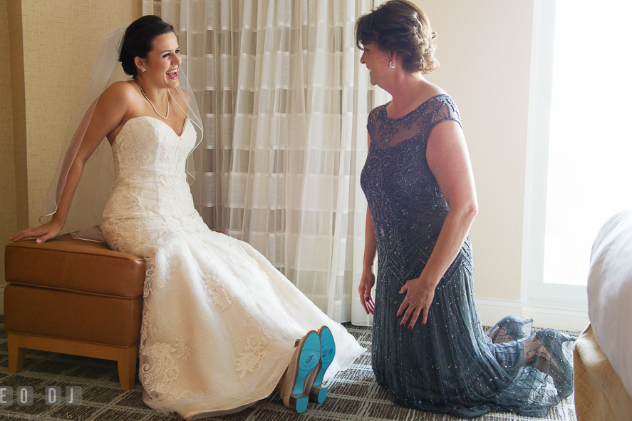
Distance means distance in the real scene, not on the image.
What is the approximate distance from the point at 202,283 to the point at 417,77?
3.68 feet

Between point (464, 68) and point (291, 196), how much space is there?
120 cm

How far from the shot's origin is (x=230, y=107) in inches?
117

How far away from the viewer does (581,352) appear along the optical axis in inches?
49.6

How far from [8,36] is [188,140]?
1.45m

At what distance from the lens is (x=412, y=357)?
1.78m

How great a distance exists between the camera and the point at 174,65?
2351 millimetres

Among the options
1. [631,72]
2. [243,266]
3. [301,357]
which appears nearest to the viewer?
[301,357]

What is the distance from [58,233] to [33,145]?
0.96m

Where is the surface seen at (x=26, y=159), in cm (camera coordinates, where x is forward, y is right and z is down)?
(278, -166, -29)

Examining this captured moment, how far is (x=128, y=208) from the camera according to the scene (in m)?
2.11

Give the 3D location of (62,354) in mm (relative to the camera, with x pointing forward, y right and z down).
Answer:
(2292, -1191, 674)

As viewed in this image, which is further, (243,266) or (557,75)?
(557,75)

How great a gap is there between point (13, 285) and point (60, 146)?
1.11 meters

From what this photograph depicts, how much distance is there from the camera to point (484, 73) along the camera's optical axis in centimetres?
271

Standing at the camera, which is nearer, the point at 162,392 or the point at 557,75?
the point at 162,392

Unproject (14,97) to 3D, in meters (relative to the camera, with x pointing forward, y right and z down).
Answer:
(2.87, -1.79, -0.67)

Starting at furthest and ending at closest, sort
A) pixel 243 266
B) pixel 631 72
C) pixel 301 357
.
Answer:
pixel 631 72 → pixel 243 266 → pixel 301 357

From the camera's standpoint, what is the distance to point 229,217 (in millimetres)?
2942

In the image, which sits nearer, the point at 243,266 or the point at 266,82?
the point at 243,266

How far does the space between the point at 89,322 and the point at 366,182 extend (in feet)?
3.99

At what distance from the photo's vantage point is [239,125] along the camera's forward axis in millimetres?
2889

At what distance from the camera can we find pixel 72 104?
287 cm
